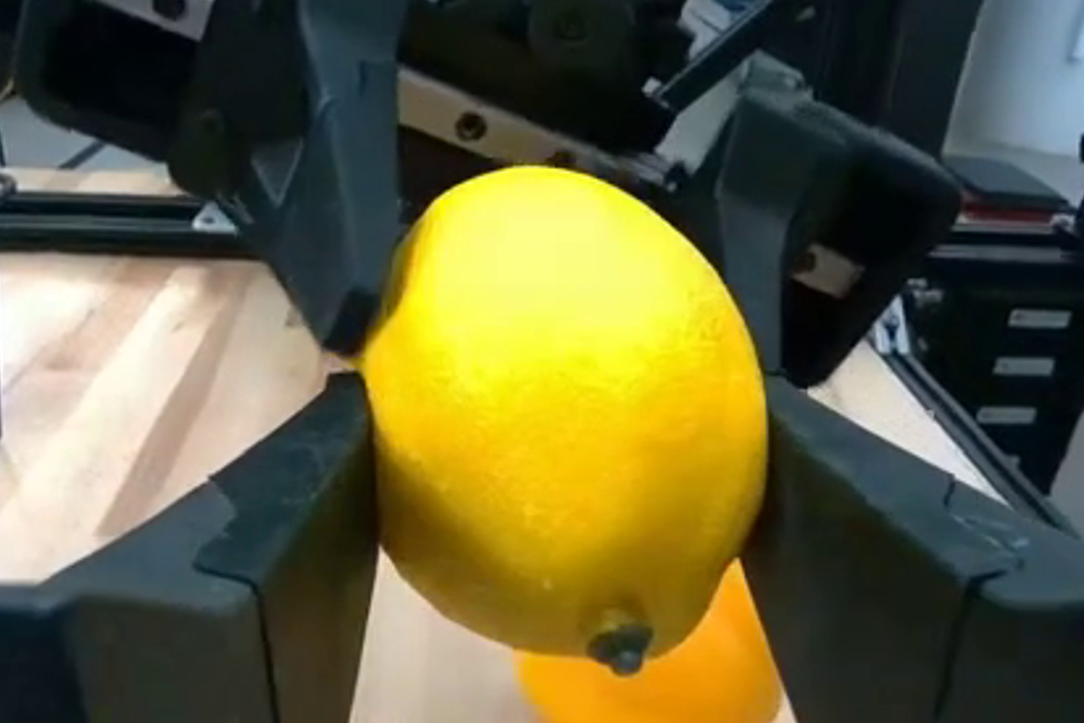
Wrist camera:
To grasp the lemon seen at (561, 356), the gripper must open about 5 cm.
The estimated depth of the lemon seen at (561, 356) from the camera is 8 cm.
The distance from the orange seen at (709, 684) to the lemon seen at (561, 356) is 19 cm.
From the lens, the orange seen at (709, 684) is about 23 cm away.
